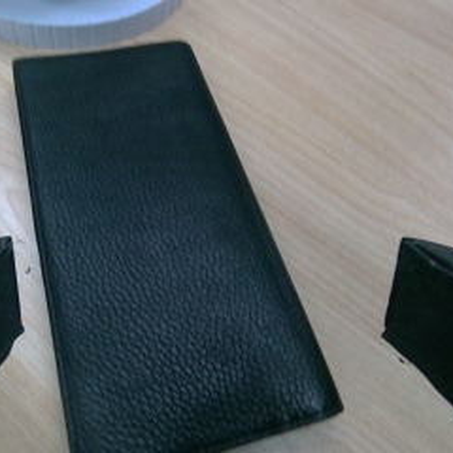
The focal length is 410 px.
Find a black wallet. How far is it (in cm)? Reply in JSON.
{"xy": [193, 372], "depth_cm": 14.3}
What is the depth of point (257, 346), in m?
0.149
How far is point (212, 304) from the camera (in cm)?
15.4
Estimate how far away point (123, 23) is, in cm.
22.9
